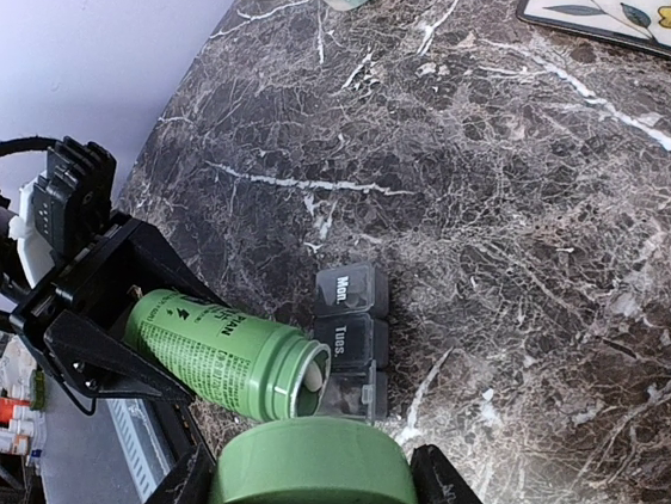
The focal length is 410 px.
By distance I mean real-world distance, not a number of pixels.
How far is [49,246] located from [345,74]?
0.260 m

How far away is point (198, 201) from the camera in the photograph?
0.416m

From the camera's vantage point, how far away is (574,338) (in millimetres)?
160

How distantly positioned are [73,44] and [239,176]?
0.438 m

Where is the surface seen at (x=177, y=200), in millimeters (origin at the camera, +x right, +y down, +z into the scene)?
(-186, -62, 455)

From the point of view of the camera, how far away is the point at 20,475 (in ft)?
7.997

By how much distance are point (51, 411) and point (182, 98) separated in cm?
60.3

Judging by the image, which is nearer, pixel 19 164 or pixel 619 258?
pixel 619 258

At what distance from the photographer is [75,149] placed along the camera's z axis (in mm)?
145

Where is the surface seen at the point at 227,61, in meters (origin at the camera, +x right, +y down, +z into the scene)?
(-0.144, -0.260, 0.502)

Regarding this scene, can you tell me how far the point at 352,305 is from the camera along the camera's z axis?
0.710 ft

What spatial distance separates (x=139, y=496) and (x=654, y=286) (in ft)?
1.459

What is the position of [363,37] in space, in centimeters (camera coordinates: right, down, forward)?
(2.7, -18.8, 32.6)

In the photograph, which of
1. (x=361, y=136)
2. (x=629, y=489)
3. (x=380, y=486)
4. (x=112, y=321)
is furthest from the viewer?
(x=361, y=136)

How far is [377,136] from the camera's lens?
10.88 inches

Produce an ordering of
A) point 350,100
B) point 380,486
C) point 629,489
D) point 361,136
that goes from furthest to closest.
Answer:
point 350,100, point 361,136, point 629,489, point 380,486

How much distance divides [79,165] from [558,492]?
24.8 cm

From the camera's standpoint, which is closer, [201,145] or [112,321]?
[112,321]

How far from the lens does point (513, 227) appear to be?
196 mm

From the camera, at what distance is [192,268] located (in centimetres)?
38.1

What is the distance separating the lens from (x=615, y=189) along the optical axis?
0.165m

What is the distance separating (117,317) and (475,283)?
20.2 cm

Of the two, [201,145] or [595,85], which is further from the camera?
[201,145]
